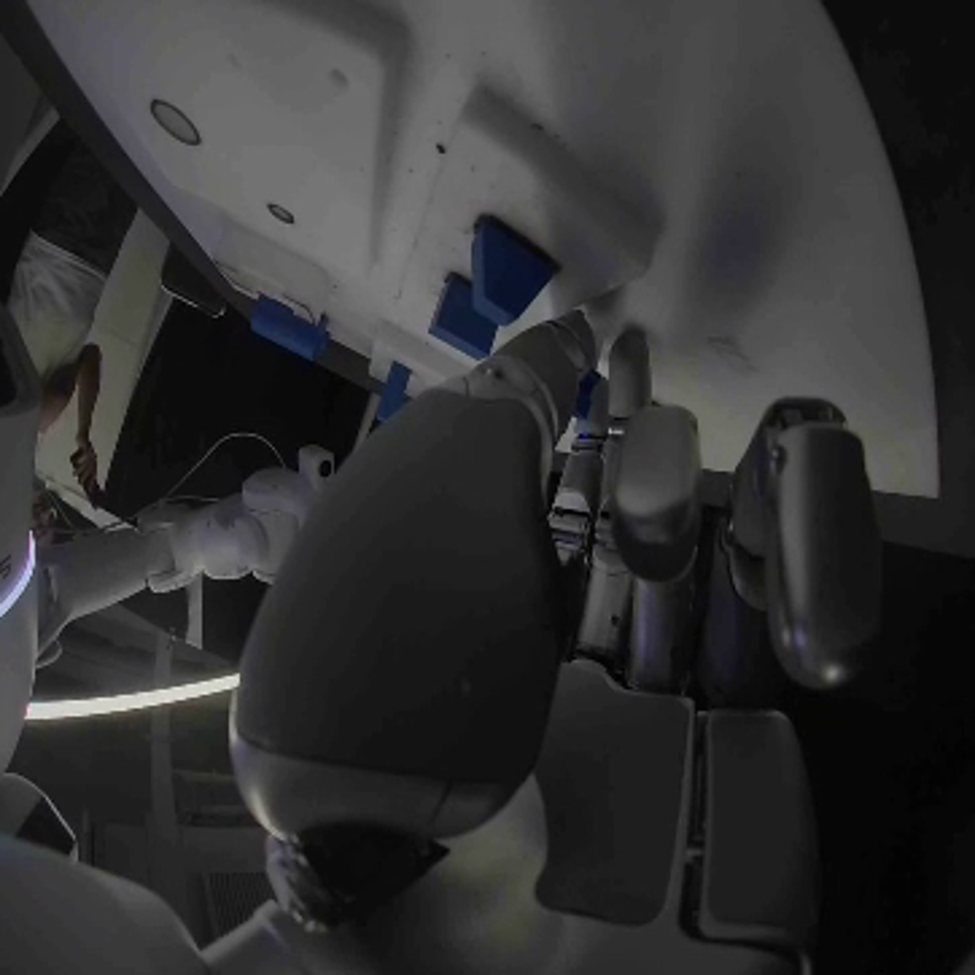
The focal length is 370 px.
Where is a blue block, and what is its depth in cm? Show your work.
Pixel: (510, 273)
Edges: (474, 302), (522, 240)
Size in the image = √((522 − 474)² + (302 − 240)²) = 78 px
True size ≈ 1.8 cm
Distance = focal length × true size ÷ size in the image = 370 × 1.8 ÷ 78 = 8.5 cm
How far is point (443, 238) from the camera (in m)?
0.103
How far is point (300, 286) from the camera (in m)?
0.182
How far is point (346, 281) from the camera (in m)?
0.192
